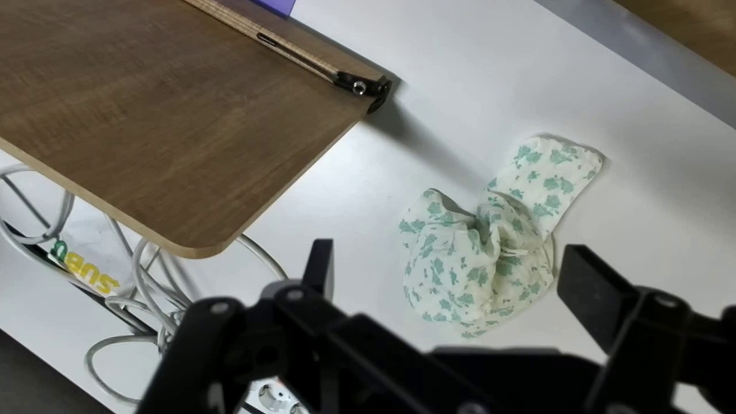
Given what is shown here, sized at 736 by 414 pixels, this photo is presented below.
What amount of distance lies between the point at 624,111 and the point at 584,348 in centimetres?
24.5

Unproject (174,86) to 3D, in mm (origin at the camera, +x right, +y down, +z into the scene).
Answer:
(-142, -89, 305)

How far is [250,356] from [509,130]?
35.6cm

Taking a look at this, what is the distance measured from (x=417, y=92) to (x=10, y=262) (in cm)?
61.1

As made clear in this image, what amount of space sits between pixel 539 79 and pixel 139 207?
0.34 m

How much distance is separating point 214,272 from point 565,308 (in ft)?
1.33

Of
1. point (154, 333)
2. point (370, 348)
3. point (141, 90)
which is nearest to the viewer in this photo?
point (370, 348)

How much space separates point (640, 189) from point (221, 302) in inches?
16.18

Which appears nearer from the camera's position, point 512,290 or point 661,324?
point 661,324

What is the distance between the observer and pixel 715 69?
14.16 inches

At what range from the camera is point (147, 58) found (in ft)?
1.04

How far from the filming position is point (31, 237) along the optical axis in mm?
570

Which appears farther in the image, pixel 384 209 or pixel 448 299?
pixel 384 209

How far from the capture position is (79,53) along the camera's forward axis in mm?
294

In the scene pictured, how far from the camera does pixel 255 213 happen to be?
249 mm

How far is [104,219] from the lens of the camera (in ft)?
1.72

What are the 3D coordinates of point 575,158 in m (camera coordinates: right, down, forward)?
(0.185, -0.045, 0.379)

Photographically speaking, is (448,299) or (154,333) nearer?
(448,299)

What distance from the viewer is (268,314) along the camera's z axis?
0.374ft

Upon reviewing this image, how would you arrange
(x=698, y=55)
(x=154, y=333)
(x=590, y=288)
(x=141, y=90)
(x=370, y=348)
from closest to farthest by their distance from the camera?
(x=370, y=348), (x=590, y=288), (x=141, y=90), (x=698, y=55), (x=154, y=333)

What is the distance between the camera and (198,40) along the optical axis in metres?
0.36

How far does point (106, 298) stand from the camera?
54.3 centimetres

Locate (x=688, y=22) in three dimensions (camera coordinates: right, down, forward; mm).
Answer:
(274, -161, 363)
